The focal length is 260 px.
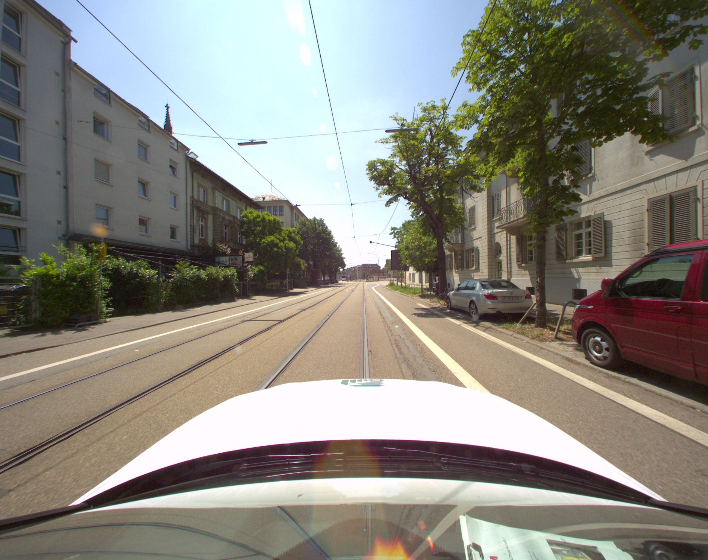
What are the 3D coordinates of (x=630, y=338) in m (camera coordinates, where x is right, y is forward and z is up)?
(4.01, 3.91, -0.87)

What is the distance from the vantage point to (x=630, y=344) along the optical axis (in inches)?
155

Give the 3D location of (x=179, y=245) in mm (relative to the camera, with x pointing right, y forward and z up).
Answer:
(-16446, 24305, 3005)

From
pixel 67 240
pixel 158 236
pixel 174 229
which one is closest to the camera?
pixel 67 240

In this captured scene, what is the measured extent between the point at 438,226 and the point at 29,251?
21264 mm

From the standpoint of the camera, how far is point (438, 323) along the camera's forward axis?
9.11 m

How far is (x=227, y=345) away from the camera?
628 cm

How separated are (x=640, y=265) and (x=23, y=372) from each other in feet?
33.8

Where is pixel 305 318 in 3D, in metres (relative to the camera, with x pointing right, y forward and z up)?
(-2.12, 10.57, -1.56)

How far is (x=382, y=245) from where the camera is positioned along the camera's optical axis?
3502 centimetres

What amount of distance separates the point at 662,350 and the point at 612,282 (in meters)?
1.18

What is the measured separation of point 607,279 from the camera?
419cm

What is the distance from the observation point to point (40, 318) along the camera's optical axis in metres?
9.06

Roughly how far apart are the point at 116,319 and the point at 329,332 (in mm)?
10778

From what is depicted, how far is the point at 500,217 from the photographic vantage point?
1767 centimetres

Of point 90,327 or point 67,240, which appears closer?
point 90,327

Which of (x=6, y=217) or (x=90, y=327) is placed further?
(x=6, y=217)

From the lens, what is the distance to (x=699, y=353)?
308cm

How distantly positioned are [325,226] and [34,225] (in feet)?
161

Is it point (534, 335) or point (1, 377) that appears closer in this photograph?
point (1, 377)

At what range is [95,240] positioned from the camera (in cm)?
1409

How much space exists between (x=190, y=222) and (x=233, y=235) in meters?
7.80

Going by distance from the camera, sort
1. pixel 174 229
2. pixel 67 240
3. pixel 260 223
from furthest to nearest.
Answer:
1. pixel 260 223
2. pixel 174 229
3. pixel 67 240
